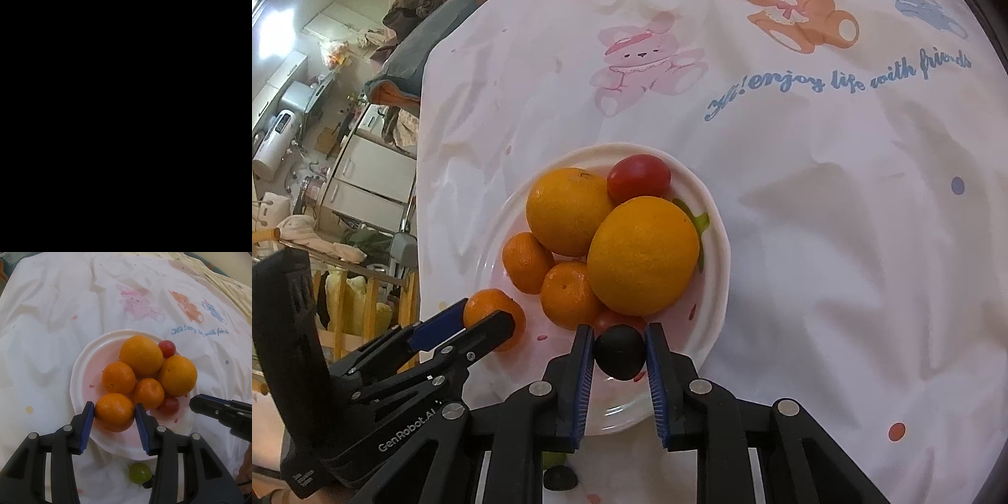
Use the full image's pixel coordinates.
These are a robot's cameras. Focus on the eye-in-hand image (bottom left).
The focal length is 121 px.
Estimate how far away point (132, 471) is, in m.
0.119
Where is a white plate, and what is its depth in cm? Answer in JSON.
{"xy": [82, 359], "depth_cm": 16.1}
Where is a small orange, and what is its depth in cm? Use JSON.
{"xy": [114, 412], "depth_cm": 10.7}
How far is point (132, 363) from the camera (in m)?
0.154
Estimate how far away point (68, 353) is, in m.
0.172
